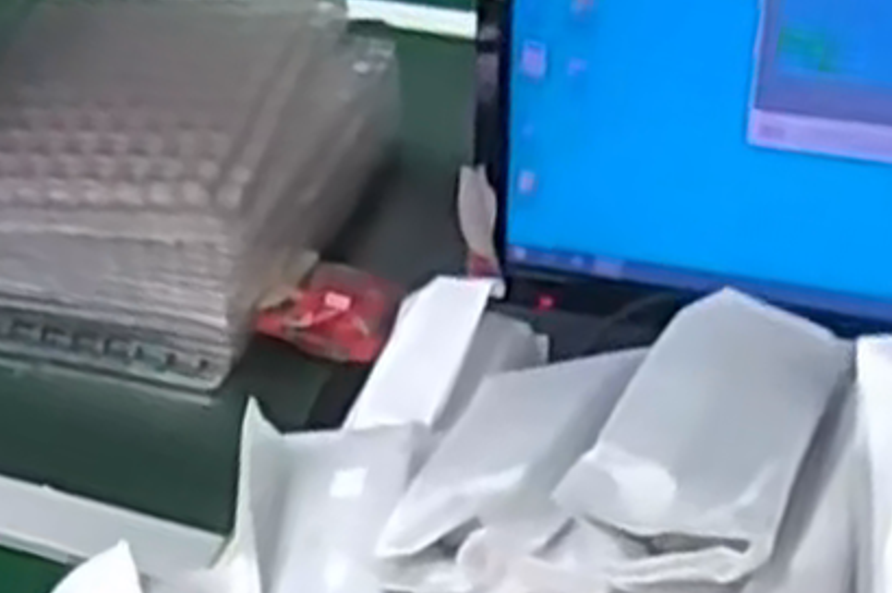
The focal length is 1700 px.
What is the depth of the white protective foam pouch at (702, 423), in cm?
53.4
